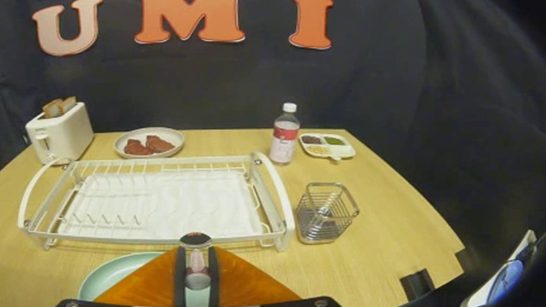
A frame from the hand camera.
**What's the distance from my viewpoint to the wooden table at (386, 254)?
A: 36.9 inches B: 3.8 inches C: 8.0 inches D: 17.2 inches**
D: 17.2 inches

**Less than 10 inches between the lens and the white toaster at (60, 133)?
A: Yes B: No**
B: No

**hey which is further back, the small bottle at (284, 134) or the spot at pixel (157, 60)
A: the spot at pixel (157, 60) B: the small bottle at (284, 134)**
A: the spot at pixel (157, 60)

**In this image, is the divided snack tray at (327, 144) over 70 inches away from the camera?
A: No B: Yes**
A: No

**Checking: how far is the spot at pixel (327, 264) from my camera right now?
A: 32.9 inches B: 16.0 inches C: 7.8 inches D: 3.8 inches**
B: 16.0 inches

